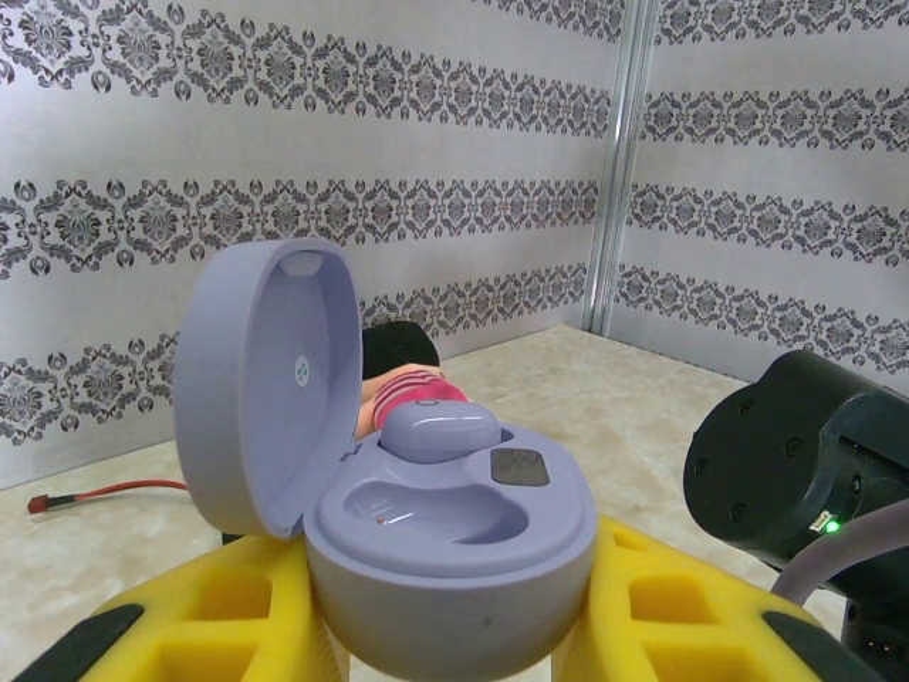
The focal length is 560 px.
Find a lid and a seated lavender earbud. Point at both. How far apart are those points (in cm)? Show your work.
Lid: at (270, 348), depth ≈ 8.5 cm
Seated lavender earbud: at (428, 432), depth ≈ 9.1 cm
Offset in the image plane ≈ 2.7 cm
Depth offset = 9.1 - 8.5 = 0.6 cm
Distance = √(offset in the image plane² + depth offset²) = √(2.7² + 0.6²) = 2.8 cm
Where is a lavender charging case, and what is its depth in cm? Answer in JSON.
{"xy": [446, 526], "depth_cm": 7.6}
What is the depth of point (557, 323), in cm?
94.1
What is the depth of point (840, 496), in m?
0.16
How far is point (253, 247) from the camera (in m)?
0.07
